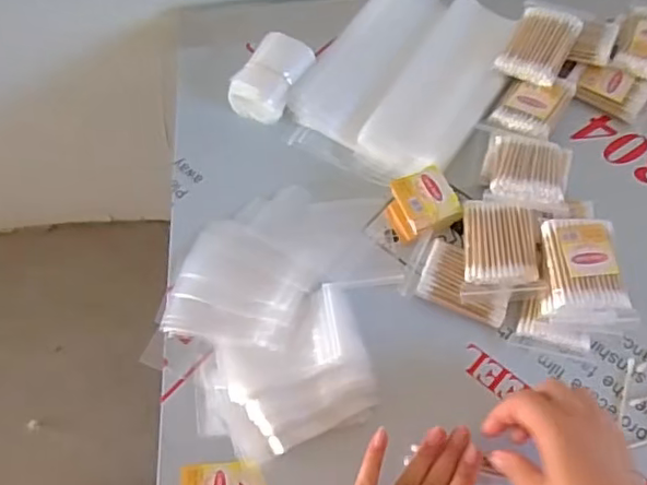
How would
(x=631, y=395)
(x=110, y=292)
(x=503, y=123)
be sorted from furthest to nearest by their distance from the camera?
1. (x=110, y=292)
2. (x=503, y=123)
3. (x=631, y=395)

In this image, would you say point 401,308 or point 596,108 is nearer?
point 401,308

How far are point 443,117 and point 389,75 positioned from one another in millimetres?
67

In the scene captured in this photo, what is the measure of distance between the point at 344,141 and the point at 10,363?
2.389ft

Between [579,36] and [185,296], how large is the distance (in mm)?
429

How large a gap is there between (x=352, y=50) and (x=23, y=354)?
0.735 m

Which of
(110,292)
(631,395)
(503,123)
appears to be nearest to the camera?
(631,395)

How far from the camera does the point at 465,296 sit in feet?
1.649

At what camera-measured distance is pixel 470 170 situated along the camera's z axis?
1.880ft

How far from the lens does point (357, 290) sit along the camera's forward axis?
513mm

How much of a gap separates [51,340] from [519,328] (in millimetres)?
792

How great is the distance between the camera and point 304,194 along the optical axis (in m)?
0.570

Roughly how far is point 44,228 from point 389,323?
2.496ft

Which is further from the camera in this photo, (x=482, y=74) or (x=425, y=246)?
(x=482, y=74)

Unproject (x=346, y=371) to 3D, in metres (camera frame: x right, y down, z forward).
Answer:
(0.018, 0.098, 0.478)

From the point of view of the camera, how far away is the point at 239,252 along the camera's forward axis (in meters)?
0.542

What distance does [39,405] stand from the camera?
1.008 metres

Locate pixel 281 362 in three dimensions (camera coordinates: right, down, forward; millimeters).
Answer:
(-33, 93, 491)

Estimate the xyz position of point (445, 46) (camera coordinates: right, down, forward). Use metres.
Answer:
(0.118, -0.190, 0.624)

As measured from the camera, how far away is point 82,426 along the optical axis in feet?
3.392

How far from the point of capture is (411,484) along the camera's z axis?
1.452ft

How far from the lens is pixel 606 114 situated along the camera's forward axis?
1.955ft

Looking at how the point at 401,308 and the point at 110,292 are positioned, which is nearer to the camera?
the point at 401,308
